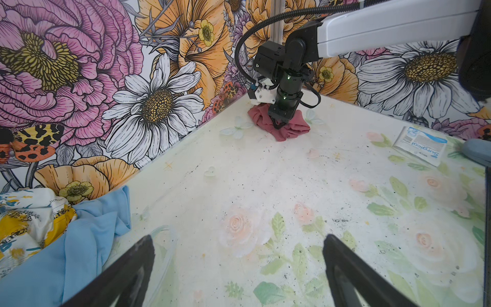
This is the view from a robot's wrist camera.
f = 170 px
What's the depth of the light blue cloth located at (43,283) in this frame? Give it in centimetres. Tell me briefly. Its depth is about 28.6 centimeters.
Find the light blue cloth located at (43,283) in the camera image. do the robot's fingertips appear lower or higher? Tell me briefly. The robot's fingertips are higher in the camera image.
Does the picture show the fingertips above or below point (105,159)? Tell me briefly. In the picture, the fingertips are below point (105,159).
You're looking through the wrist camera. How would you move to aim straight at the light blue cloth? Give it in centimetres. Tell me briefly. Correction is 32.4 centimeters left and 22.9 centimeters down.
